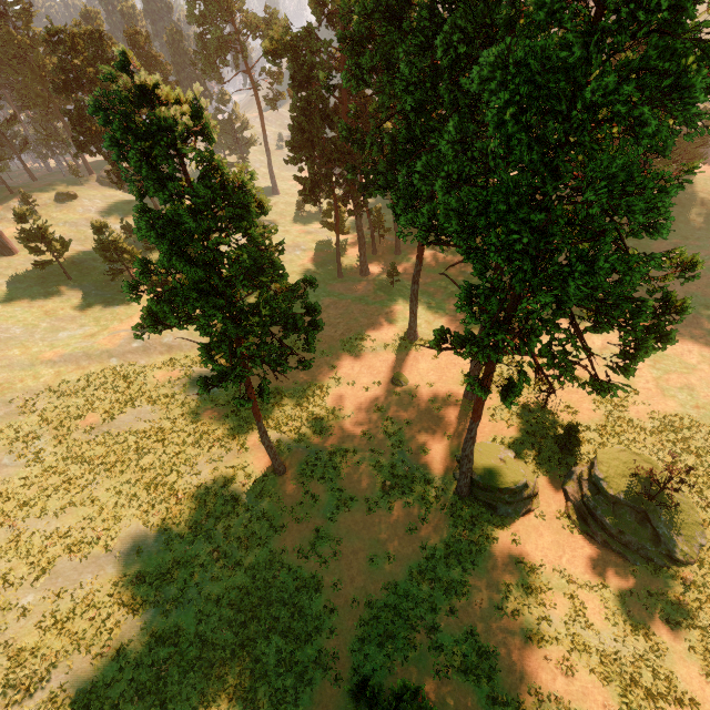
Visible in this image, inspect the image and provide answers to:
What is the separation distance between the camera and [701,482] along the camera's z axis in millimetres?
24906

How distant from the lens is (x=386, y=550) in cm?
2336

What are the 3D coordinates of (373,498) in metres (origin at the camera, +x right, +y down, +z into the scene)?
(1.33, 10.45, 25.81)

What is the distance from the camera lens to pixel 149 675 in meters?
18.1

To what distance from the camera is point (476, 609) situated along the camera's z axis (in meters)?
20.6

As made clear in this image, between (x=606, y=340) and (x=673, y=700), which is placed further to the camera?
(x=606, y=340)

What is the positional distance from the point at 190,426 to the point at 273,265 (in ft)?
62.3

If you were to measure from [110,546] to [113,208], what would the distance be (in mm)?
57048

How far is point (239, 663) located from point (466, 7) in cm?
3465

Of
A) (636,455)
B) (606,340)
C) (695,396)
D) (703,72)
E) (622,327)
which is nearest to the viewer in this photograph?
(703,72)

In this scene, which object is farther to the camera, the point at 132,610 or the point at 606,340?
the point at 606,340

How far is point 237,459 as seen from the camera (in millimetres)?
27938

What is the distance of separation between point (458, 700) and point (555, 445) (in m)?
18.1

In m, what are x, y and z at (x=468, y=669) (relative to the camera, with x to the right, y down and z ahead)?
(5.87, 16.24, 18.33)

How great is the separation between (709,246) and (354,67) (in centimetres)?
5444

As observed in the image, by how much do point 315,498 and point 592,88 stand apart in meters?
25.5

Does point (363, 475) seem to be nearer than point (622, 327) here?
No

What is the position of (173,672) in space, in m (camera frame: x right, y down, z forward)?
(-9.31, 16.31, 18.22)

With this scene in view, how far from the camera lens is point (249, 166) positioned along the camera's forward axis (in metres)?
14.1

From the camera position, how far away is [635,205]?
10062 millimetres

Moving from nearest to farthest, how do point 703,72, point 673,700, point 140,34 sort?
1. point 703,72
2. point 673,700
3. point 140,34

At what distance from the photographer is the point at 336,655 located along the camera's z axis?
766 inches

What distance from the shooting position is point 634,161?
11312 millimetres
